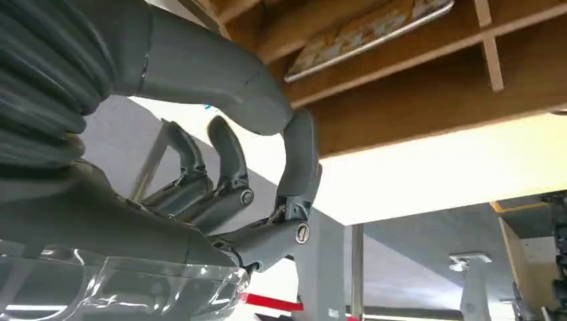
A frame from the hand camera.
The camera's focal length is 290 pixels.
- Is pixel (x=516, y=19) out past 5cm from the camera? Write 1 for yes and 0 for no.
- 1
